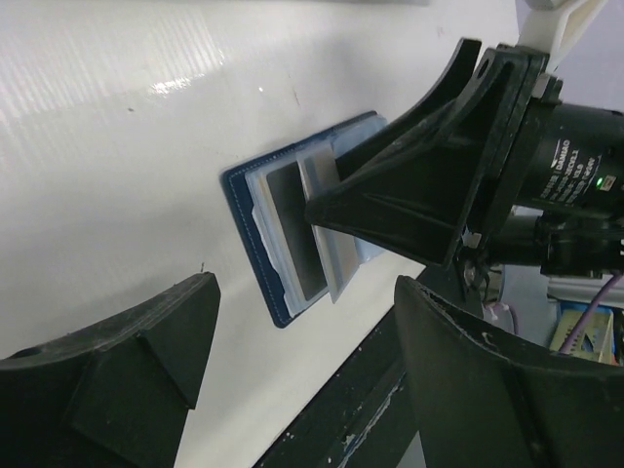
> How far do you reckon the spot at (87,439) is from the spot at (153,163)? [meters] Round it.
approximately 0.14 meters
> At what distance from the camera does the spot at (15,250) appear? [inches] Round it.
approximately 6 inches
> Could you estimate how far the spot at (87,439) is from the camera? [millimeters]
approximately 68 millimeters
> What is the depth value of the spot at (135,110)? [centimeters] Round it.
approximately 18 centimeters
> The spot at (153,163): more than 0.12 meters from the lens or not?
yes
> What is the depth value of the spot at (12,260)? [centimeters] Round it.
approximately 14 centimeters
